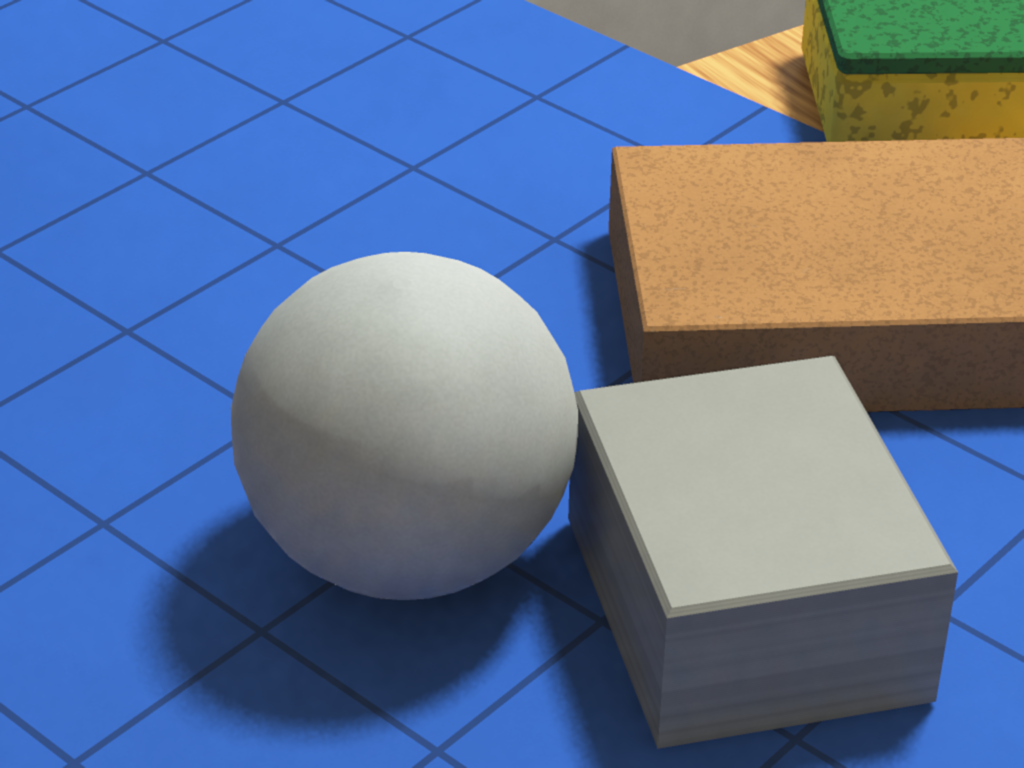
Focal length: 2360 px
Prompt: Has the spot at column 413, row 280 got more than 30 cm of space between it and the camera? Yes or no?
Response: Yes.

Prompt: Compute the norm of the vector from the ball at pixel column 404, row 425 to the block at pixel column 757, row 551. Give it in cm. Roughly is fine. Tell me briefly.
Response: 7 cm

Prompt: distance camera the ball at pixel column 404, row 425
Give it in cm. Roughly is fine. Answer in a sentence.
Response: I'd say 42 cm.

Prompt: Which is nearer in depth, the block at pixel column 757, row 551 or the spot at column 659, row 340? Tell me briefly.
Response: The block at pixel column 757, row 551, I think.

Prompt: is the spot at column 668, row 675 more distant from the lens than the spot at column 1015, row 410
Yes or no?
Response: No.

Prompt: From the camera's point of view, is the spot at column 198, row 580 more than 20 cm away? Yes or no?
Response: Yes.

